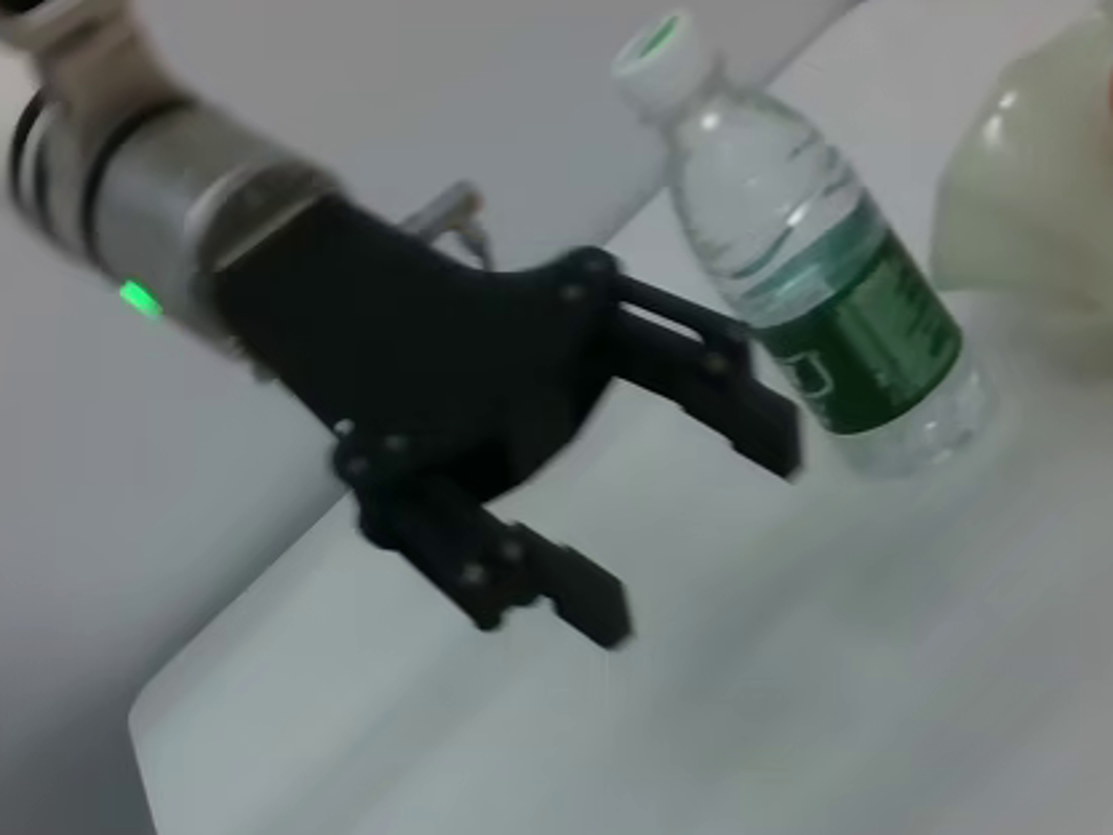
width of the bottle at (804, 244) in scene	0.060 m
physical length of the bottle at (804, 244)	0.178 m
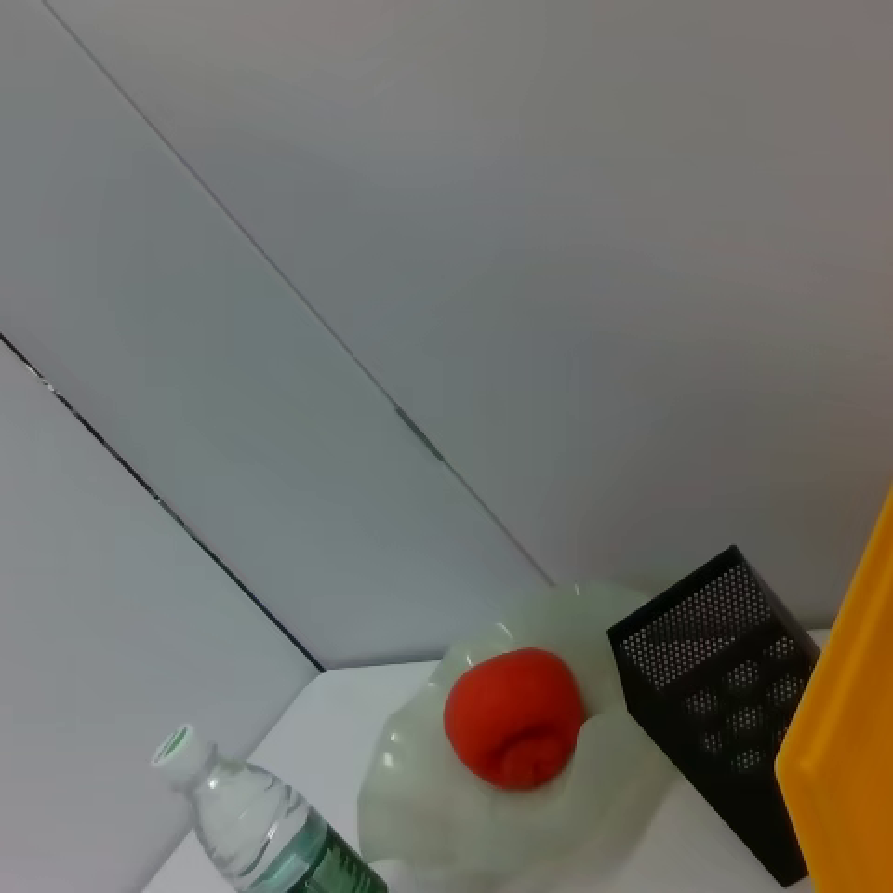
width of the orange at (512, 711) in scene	0.083 m
